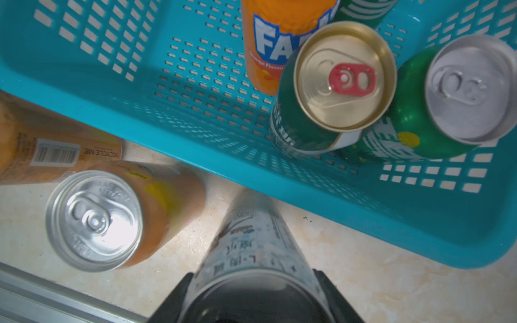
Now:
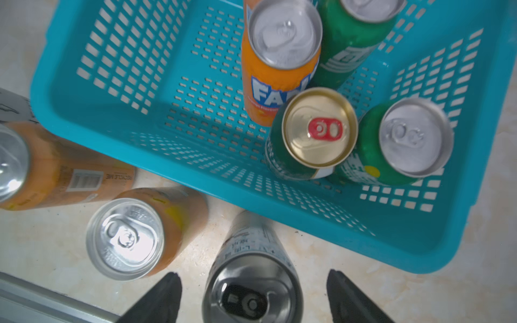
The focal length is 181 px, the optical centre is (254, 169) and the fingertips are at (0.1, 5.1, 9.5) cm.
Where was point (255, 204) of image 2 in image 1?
[259, 181]
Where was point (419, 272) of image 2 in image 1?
[460, 266]
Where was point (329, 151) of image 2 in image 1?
[357, 110]
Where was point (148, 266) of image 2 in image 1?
[125, 256]
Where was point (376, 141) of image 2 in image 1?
[420, 97]
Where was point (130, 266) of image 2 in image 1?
[102, 254]
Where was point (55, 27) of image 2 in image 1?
out of view
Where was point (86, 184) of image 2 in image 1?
[57, 158]
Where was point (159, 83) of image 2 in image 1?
[146, 44]
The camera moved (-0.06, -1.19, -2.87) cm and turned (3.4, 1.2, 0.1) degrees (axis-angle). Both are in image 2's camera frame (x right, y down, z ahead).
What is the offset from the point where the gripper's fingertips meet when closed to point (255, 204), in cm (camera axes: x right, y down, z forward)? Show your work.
Match in image 1: (259, 181)
Lens distortion: small, but non-square pixels can throw off triangulation
Depth: about 13.6 cm
Right of the camera = (x - centre x) * depth / focal length = (255 - 254) * 13.6 / 181 = 0.1 cm
Down from the camera = (y - centre y) * depth / focal length = (204 - 169) * 13.6 / 181 = 2.6 cm
From the fingertips = (right, down, depth) - fingertips = (0.1, 2.6, 13.6) - (0.1, 5.1, 9.5) = (0.0, -2.5, 4.1) cm
Would the fingertips close on that exact spot? no
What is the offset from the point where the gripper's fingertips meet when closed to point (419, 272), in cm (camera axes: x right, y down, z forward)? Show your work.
Match in image 1: (460, 266)
Lens distortion: small
Corrected for the turn = (460, 266) rotated by (-3.4, -1.2, -0.1) degrees = (458, 277)
Parallax in x = 458 - 419 = 39 px
Pixels from centre = 458 - 254 = 204 px
Depth = (focal length * move right - pixels from centre * move ahead) / parallax = (181 * (-0.06) - 204 * (-2.87)) / 39 = (-10.86 - (-585.48)) / 39 = 574.62 / 39 = 14.7 cm
Right of the camera: about 13.4 cm
Down from the camera: about 7.8 cm
From the fingertips = (right, down, depth) - fingertips = (13.4, 7.8, 14.7) - (0.1, 5.1, 9.5) = (13.3, 2.7, 5.2) cm
Would the fingertips close on that exact spot? no
